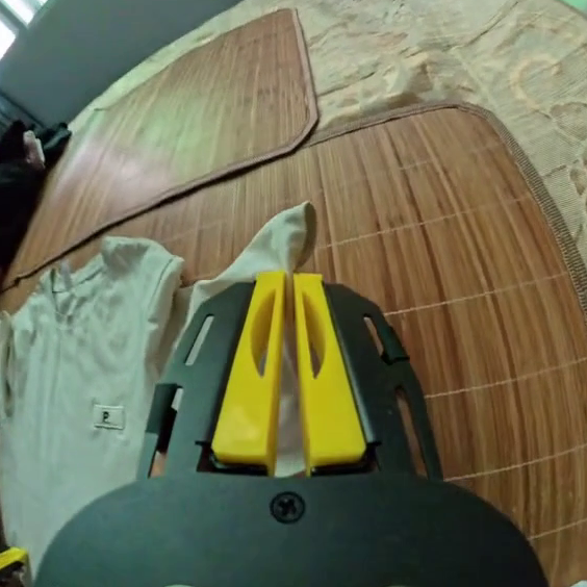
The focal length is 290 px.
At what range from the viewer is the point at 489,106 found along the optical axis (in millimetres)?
221

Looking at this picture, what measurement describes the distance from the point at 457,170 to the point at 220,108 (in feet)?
1.255

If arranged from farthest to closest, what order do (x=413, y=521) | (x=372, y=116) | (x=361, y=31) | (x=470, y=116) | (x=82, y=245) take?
(x=82, y=245) → (x=361, y=31) → (x=372, y=116) → (x=470, y=116) → (x=413, y=521)

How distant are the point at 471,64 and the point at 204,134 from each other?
38.3cm

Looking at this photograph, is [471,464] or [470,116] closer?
[471,464]

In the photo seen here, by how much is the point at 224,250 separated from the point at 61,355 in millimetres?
315

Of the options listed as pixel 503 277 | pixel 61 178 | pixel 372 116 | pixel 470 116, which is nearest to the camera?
pixel 503 277

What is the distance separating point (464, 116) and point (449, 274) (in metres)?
0.180

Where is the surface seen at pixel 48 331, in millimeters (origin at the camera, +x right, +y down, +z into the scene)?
(-420, 67, 391)

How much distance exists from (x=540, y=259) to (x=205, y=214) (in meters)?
0.333

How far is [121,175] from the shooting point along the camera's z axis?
0.462 m

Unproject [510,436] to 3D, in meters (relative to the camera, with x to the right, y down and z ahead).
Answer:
(0.139, 0.093, 0.142)

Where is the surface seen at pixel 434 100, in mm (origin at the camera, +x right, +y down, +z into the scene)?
(154, -210, 253)

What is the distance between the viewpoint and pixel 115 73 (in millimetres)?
1210

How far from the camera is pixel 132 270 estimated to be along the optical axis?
33.6 cm

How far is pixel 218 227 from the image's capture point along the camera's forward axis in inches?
12.15

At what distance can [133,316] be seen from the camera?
308mm

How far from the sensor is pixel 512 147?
0.659ft

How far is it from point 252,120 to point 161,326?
0.981ft

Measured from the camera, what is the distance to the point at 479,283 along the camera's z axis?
0.607 feet

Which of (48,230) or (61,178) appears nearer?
(48,230)

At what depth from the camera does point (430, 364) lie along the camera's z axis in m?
0.183

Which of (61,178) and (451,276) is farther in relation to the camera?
(61,178)
